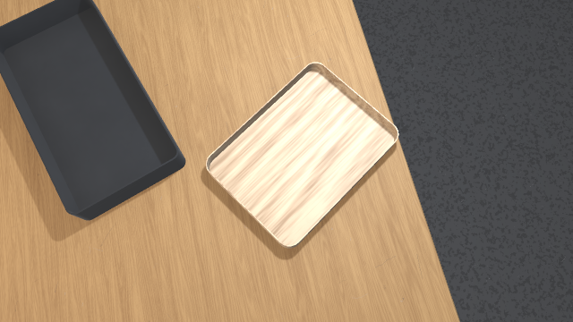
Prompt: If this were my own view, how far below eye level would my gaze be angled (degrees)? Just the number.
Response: 73

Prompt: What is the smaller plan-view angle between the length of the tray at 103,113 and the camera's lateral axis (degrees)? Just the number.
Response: 58

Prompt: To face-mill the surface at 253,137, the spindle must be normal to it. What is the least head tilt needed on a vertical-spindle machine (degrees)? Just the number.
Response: 0

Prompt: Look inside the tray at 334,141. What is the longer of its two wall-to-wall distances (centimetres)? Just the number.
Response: 24.5

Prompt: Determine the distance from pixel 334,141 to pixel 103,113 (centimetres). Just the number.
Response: 36.9

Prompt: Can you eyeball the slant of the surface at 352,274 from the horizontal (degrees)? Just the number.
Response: 0

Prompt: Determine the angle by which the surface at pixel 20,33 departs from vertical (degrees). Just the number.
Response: 0

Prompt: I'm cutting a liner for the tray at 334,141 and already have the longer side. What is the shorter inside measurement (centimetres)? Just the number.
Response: 18.1

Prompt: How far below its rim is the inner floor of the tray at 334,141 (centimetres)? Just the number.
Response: 2.3

